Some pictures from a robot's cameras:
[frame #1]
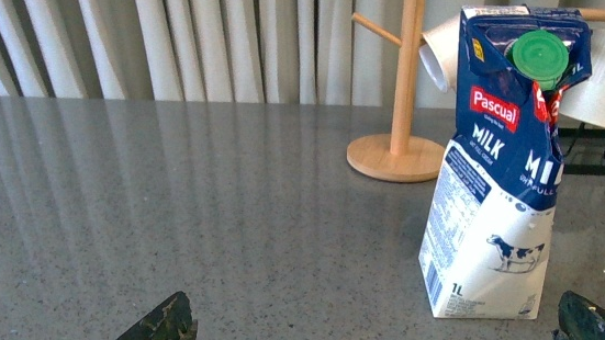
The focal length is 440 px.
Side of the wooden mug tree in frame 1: right.
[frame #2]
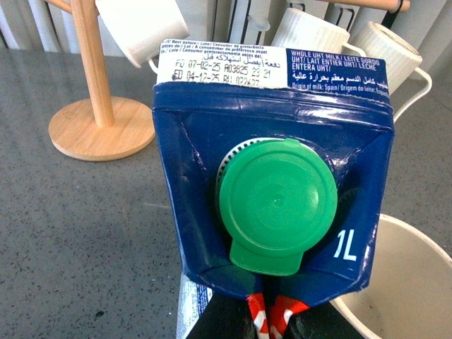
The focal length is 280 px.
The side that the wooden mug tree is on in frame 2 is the left.
